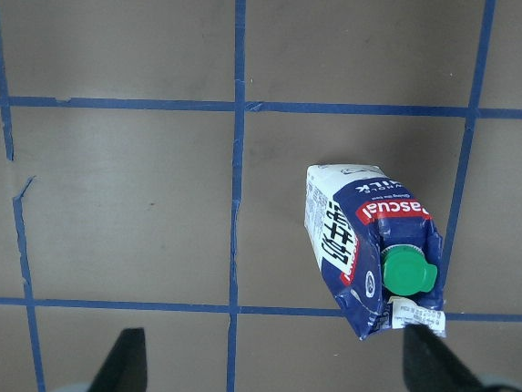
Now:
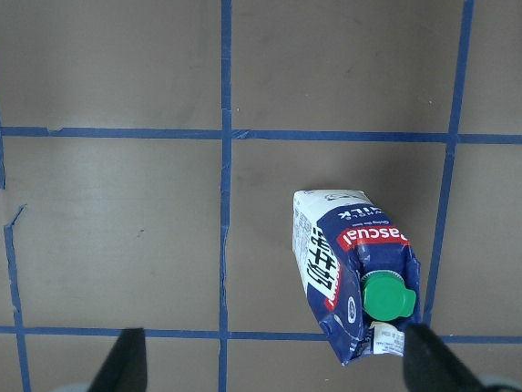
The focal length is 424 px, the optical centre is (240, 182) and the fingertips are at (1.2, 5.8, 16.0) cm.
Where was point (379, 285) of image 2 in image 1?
[399, 260]
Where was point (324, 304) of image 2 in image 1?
[340, 278]
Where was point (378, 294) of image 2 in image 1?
[398, 268]
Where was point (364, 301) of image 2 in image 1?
[384, 275]
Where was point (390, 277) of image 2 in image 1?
[411, 251]
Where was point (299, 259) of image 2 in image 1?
[312, 234]
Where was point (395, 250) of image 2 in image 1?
[417, 224]
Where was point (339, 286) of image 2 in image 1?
[356, 261]
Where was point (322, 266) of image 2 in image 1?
[339, 241]
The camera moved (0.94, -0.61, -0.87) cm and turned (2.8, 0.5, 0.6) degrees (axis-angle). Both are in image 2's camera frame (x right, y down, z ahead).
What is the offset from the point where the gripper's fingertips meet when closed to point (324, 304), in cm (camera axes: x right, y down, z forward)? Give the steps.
In image 1: (340, 278)
Lens distortion: small
Without the rotation = (340, 278) rotated by (-2.8, -0.5, -0.6) degrees = (338, 299)
Disparity in x = 338 − 324 = 14 px
Pixels from centre = 338 − 240 = 98 px
Depth = (focal length × move right − pixels from centre × move ahead) ÷ disparity = (424 × 0.94 − 98 × (-0.87)) ÷ 14 = (398.56 − (-85.26)) ÷ 14 = 483.82 ÷ 14 = 34.6 cm
Right of the camera = (x − centre x) × depth ÷ focal length = (324 − 240) × 34.6 ÷ 424 = 6.9 cm
Down from the camera = (y − centre y) × depth ÷ focal length = (304 − 182) × 34.6 ÷ 424 = 10.0 cm
Offset = (right, down, depth) − fingertips = (6.9, 10.0, 34.6) − (1.2, 5.8, 16.0) = (5.7, 4.2, 18.6) cm
Is that point where the fingertips would close? no
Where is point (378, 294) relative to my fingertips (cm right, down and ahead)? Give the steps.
In image 1: (398, 268)
Lens distortion: small
Without the rotation = (398, 268) rotated by (-2.8, -0.5, -0.6) degrees = (397, 288)
Disparity in x = 397 − 378 = 19 px
Pixels from centre = 397 − 240 = 157 px
Depth = (focal length × move right − pixels from centre × move ahead) ÷ disparity = (424 × 0.94 − 157 × (-0.87)) ÷ 19 = (398.56 − (-136.59)) ÷ 19 = 535.15 ÷ 19 = 28.2 cm
Right of the camera = (x − centre x) × depth ÷ focal length = (378 − 240) × 28.2 ÷ 424 = 9.2 cm
Down from the camera = (y − centre y) × depth ÷ focal length = (294 − 182) × 28.2 ÷ 424 = 7.4 cm
Offset = (right, down, depth) − fingertips = (9.2, 7.4, 28.2) − (1.2, 5.8, 16.0) = (8.0, 1.6, 12.2) cm
Is that point where the fingertips would close? no
